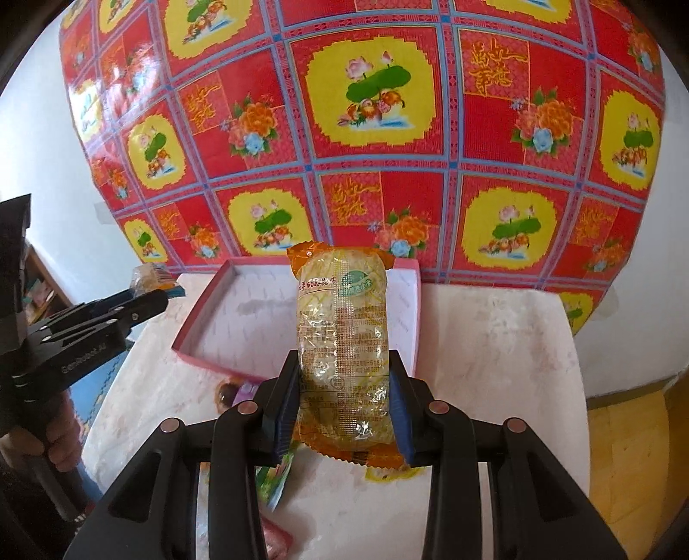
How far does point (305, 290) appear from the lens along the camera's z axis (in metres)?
0.114

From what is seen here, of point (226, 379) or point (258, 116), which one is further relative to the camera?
point (226, 379)

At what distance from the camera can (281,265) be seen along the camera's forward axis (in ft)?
1.214

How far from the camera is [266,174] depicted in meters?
0.273

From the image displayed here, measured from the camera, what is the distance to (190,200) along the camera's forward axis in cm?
31.4

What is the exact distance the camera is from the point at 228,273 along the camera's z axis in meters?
0.379

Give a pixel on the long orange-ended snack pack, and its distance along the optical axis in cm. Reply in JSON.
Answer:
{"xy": [345, 336], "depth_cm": 10.5}

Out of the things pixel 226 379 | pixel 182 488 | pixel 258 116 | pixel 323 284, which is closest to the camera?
pixel 182 488

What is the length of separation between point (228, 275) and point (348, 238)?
197 millimetres

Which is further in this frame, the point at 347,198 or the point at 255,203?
the point at 255,203

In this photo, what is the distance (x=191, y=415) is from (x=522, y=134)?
449 mm

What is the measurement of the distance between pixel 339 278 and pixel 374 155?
180 mm

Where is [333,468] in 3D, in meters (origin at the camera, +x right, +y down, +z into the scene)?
(-0.010, 0.156, 0.191)

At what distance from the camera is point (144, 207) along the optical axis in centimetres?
33.2

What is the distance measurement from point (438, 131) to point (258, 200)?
0.219 metres

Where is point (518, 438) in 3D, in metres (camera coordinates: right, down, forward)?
(0.051, 0.044, 0.056)

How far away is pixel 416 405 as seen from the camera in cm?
7.7

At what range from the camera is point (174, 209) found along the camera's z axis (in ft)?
1.076
